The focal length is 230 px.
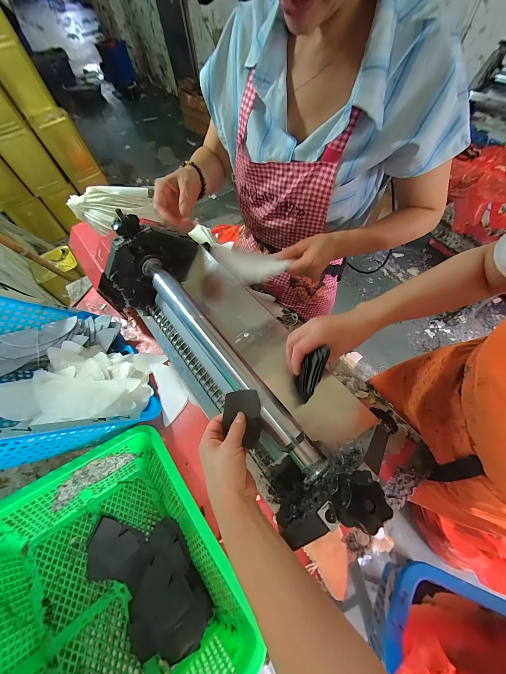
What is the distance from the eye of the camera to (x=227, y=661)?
333mm

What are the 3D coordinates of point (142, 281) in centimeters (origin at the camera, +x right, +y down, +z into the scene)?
(-22.7, -11.4, 47.9)

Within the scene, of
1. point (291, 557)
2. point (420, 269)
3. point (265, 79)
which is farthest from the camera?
point (420, 269)

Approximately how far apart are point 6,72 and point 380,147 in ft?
5.49

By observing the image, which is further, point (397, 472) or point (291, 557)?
point (397, 472)

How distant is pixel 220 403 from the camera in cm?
40.3

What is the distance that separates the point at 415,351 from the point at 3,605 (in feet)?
5.29

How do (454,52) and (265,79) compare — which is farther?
(265,79)

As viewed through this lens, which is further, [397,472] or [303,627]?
[397,472]

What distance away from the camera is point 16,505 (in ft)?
1.16

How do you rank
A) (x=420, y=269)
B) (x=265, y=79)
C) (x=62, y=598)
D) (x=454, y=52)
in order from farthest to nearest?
(x=420, y=269), (x=62, y=598), (x=265, y=79), (x=454, y=52)

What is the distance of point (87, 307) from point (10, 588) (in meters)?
0.57

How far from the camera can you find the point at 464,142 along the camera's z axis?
327 mm

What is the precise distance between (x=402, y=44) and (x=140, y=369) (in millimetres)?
685

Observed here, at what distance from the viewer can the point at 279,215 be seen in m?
0.46

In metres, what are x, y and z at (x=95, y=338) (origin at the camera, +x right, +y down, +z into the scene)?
(-0.385, 0.003, 0.567)

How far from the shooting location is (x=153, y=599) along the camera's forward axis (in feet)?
1.26

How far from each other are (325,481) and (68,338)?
583 mm

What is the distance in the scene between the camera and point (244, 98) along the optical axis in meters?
0.39

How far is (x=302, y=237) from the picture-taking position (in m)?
0.48

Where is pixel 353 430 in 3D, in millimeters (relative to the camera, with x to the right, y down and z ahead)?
(374, 350, 867)

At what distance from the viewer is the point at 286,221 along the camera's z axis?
0.46m

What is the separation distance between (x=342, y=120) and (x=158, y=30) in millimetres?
2449
